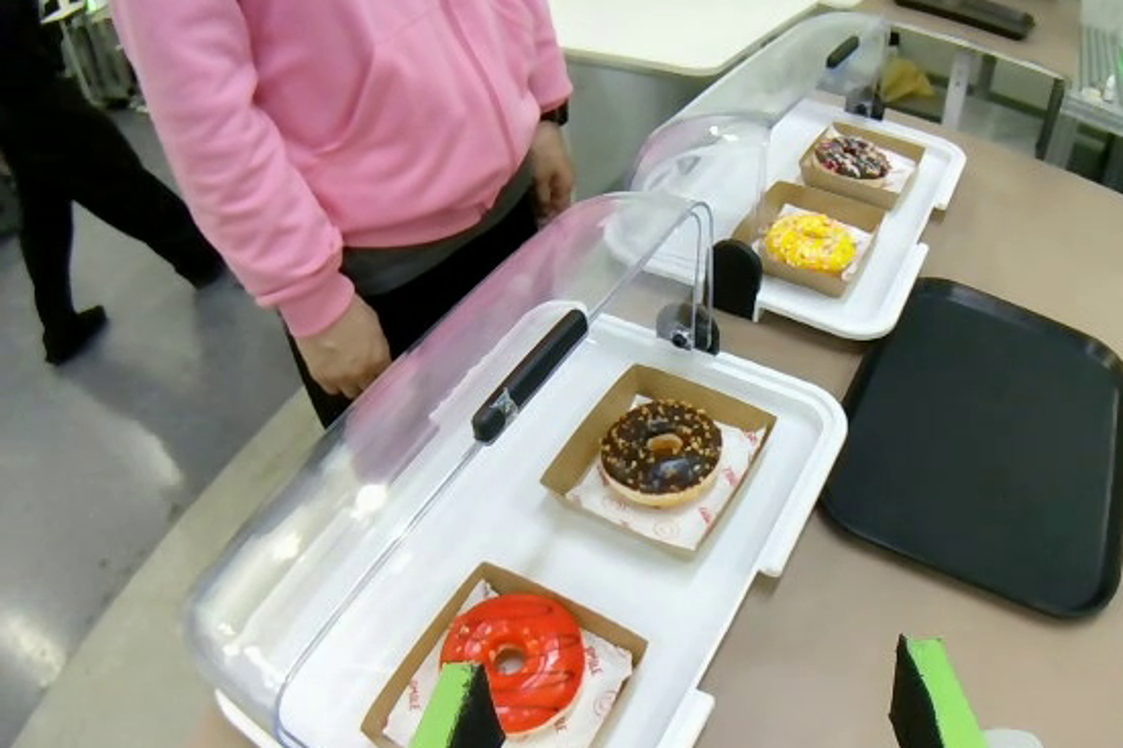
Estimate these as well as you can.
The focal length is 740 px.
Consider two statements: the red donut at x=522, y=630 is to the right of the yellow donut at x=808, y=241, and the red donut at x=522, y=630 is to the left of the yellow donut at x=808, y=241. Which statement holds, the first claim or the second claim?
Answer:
The second claim
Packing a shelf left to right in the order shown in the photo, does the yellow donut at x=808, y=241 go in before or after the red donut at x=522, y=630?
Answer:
After
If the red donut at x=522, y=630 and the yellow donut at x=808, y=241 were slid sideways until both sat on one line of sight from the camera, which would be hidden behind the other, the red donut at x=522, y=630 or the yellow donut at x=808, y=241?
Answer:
The yellow donut
